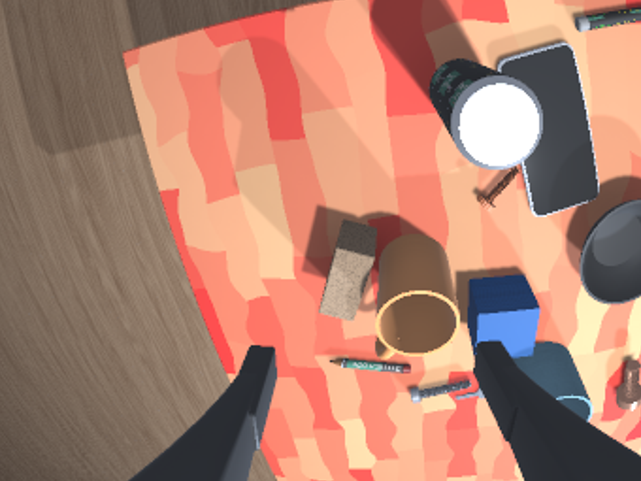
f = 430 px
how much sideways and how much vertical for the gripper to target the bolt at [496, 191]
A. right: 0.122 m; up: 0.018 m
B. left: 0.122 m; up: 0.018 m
A
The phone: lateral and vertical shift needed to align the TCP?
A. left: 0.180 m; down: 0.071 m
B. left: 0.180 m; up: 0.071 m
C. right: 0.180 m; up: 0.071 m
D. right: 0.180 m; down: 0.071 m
C
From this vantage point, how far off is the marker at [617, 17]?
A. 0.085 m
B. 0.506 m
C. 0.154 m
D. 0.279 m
D
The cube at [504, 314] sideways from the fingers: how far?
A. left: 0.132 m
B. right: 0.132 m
B
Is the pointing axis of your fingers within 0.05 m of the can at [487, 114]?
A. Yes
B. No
B
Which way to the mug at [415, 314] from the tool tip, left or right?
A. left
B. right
B
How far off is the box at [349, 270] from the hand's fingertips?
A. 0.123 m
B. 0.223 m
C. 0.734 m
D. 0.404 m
B
